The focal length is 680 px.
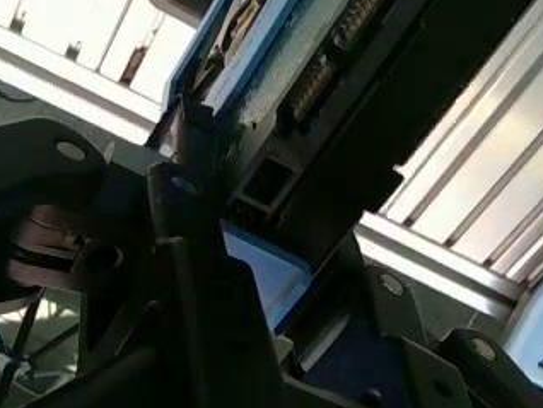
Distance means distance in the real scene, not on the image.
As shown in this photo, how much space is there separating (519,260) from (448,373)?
1.608ft

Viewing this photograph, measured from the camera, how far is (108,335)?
0.102m

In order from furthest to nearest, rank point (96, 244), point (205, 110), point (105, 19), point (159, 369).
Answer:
point (105, 19)
point (205, 110)
point (96, 244)
point (159, 369)

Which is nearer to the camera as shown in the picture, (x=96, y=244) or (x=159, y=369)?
(x=159, y=369)

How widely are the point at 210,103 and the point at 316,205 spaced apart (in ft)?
0.165

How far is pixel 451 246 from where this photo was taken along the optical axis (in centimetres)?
55.1

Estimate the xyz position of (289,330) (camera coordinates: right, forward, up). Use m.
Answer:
(0.003, 0.135, -0.025)

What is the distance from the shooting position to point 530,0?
0.371 ft

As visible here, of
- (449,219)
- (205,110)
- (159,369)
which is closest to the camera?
(159,369)

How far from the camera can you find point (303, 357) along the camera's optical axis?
13.0 centimetres

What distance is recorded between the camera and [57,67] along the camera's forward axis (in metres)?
0.453

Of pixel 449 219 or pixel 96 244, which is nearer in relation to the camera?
pixel 96 244

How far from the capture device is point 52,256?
0.106 metres

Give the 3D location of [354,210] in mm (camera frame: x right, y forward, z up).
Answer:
(15, 129, -1)

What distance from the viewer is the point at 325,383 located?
119 mm

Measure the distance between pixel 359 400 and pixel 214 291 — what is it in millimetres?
33

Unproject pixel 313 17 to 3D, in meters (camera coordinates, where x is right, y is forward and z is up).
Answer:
(0.008, 0.131, 0.035)

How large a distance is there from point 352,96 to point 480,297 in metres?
0.493

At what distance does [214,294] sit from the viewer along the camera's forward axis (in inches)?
3.53

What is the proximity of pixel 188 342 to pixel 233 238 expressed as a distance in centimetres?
4.5

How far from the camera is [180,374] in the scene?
78 mm

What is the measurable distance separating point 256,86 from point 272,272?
0.041 metres

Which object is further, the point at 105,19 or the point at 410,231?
the point at 410,231
